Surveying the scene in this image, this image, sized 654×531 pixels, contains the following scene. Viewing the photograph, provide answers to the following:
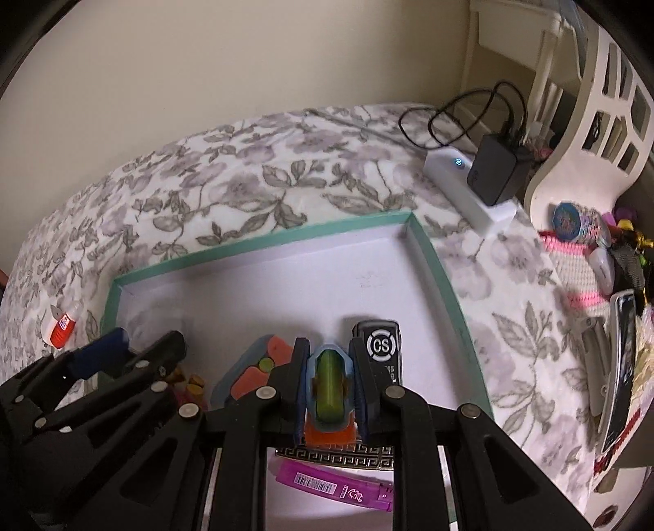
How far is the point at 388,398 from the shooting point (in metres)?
0.071

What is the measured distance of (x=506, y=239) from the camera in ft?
0.681

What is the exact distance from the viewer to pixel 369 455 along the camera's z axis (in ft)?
0.392

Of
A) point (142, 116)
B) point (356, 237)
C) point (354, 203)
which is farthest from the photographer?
point (142, 116)

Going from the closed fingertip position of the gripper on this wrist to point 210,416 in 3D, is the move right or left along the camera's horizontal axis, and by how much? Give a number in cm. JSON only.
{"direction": "left", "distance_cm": 3.7}

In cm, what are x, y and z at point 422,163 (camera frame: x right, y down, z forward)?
(11.8, -14.3, 26.4)

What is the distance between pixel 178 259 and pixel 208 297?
42 millimetres

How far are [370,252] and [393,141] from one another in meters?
0.189

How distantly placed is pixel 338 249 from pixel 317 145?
17.1 centimetres

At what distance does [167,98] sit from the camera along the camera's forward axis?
29.4 centimetres

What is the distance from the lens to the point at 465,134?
1.022 ft

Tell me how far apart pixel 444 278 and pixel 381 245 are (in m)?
0.065

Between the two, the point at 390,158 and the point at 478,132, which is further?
the point at 478,132

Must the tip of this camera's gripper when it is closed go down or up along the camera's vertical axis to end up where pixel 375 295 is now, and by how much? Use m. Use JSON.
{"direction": "up", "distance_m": 0.026}

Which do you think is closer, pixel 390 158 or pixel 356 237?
pixel 356 237

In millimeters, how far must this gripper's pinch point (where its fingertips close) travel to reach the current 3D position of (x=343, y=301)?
62

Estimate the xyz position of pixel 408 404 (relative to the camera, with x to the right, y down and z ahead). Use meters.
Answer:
(0.025, 0.038, 0.068)

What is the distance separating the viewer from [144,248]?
0.762 feet

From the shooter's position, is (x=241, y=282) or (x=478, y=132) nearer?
(x=241, y=282)

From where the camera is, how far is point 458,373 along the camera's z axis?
149mm

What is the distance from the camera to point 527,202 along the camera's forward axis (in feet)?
0.741

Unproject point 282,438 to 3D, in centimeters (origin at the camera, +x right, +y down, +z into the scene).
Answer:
(-1.3, 4.6, 6.2)

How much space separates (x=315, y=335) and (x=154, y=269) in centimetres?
15.3

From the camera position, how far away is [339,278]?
0.195 m

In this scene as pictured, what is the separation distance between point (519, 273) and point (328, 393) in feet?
0.708

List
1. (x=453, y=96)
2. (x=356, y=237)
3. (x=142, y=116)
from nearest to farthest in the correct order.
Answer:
(x=356, y=237), (x=142, y=116), (x=453, y=96)

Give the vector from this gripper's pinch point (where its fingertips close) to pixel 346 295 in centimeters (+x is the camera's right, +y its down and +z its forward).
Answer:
(1.4, -2.6, 5.9)
